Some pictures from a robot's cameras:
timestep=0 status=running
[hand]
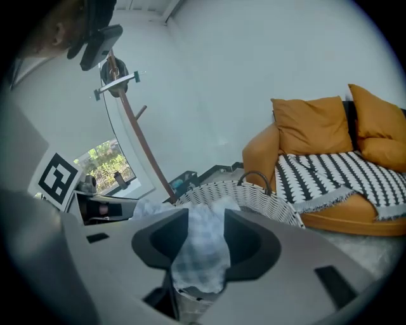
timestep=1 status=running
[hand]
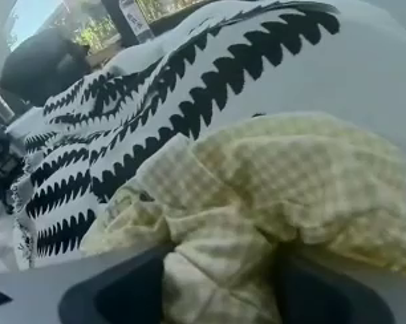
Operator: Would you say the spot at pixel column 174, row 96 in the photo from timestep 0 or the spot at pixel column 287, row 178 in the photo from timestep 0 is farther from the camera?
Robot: Seen from the camera, of the spot at pixel column 174, row 96 in the photo from timestep 0 and the spot at pixel column 287, row 178 in the photo from timestep 0 the further one is the spot at pixel column 174, row 96 in the photo from timestep 0.
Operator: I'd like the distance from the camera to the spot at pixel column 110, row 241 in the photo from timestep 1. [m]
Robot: Along the camera's viewing axis, the spot at pixel column 110, row 241 in the photo from timestep 1 is 0.112m out.
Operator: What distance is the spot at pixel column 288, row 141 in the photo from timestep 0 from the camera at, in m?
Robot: From where the picture was taken, the spot at pixel column 288, row 141 in the photo from timestep 0 is about 0.408m away.
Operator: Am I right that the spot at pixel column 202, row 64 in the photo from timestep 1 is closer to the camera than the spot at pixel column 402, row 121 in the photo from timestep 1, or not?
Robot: No.
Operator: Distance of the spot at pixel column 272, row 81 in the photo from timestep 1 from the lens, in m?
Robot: The spot at pixel column 272, row 81 in the photo from timestep 1 lies at roughly 0.125m from the camera.
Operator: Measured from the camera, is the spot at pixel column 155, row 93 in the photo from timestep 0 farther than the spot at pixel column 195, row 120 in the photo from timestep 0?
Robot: No.
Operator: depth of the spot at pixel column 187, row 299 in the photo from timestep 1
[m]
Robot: Seen from the camera, the spot at pixel column 187, row 299 in the photo from timestep 1 lies at a depth of 0.080m.
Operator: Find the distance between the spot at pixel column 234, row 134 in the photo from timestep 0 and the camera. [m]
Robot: The spot at pixel column 234, row 134 in the photo from timestep 0 sits 1.030m from the camera.
